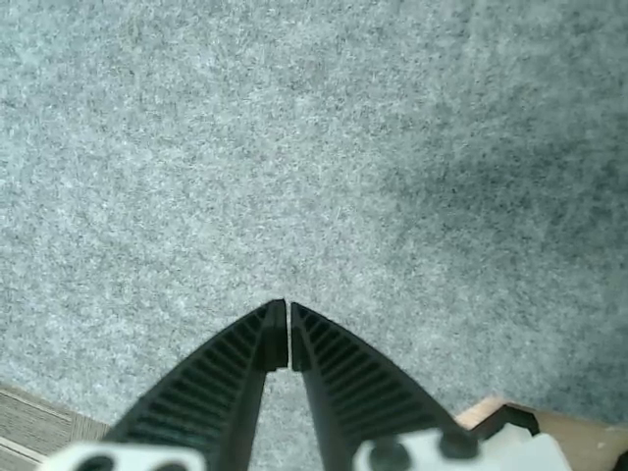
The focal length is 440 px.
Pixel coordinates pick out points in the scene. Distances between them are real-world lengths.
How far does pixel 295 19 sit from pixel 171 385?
0.160m

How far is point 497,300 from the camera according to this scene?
0.189 meters

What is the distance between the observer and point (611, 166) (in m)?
0.173

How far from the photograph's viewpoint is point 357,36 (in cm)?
18.6

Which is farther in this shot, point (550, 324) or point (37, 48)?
point (37, 48)

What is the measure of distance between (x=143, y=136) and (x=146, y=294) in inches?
3.17

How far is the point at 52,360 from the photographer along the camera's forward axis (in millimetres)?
252

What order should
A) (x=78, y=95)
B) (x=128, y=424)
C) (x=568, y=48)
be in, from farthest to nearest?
1. (x=78, y=95)
2. (x=568, y=48)
3. (x=128, y=424)

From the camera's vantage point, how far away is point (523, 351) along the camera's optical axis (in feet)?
0.621

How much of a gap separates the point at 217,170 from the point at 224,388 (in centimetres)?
13.6

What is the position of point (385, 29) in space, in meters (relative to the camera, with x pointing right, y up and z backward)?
(0.030, 0.085, -0.184)

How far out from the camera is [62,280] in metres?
0.243

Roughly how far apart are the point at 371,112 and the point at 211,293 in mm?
117

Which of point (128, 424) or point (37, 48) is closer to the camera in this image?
point (128, 424)

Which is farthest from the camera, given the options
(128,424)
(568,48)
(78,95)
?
(78,95)

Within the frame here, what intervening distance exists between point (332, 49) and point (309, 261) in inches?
3.69

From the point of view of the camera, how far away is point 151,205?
8.76 inches

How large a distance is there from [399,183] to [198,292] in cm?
11.3

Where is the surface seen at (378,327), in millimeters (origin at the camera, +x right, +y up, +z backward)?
(31, -42, -204)

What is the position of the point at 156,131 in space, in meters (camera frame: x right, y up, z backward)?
(-0.075, 0.050, -0.215)

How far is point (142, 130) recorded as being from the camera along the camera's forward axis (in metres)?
0.216

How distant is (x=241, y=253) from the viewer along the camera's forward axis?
8.46 inches

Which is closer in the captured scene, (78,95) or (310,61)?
(310,61)
